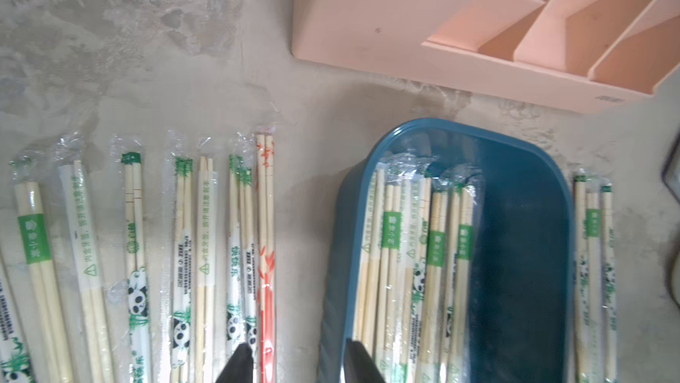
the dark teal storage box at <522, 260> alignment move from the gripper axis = Right by 174 millimeters, down by 37 millimeters.
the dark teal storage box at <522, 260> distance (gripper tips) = 206 millimeters.
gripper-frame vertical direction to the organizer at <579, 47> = Up.
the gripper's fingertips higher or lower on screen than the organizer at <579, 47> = Lower.
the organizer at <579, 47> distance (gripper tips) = 312 millimeters.
